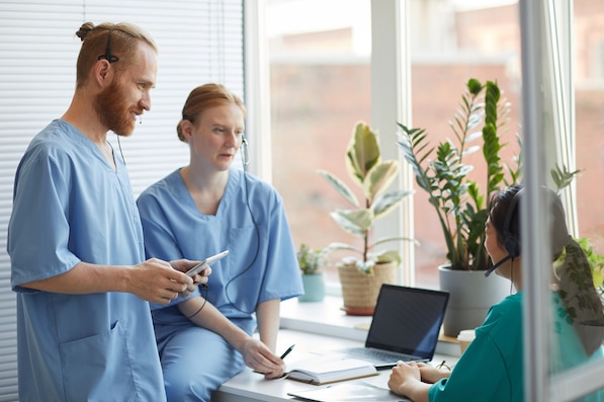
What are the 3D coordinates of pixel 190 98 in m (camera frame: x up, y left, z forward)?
(0.32, 0.35, 2.76)

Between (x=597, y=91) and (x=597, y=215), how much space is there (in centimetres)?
25

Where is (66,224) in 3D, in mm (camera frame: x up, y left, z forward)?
(-55, 552, 2066)

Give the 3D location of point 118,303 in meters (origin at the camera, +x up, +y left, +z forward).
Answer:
(-0.26, 0.46, 2.21)

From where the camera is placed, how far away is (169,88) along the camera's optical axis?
319cm

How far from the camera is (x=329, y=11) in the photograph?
11.7 ft

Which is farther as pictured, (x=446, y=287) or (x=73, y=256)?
(x=446, y=287)

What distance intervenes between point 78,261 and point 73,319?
6.6 inches

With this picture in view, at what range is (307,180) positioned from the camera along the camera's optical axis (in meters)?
3.85

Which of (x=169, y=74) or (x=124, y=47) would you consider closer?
(x=124, y=47)

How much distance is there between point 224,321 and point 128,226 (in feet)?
1.64

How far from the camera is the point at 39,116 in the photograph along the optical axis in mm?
2867

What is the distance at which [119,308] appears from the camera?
2215 mm

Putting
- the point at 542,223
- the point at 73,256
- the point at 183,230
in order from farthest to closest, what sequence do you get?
1. the point at 183,230
2. the point at 73,256
3. the point at 542,223

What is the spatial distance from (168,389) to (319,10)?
1817 mm

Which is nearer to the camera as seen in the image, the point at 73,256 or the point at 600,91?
the point at 600,91

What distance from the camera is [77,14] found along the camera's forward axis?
2.94 meters

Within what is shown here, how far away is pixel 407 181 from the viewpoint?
10.5 ft

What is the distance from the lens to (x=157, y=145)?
10.4ft

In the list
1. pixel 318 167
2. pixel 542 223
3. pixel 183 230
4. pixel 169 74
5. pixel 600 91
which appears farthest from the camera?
pixel 318 167

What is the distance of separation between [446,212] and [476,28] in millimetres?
847

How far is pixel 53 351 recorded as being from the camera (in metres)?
2.12

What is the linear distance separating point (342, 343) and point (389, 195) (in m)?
0.54
